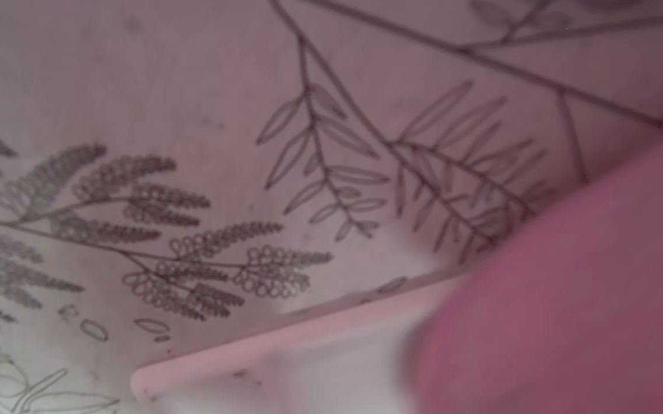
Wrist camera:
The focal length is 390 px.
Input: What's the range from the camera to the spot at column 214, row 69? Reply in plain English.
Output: I'd say 47 mm.
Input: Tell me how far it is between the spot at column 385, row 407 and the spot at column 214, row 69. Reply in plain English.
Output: Roughly 72 mm.
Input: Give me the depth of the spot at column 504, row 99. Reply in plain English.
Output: Roughly 60 mm from the viewpoint.
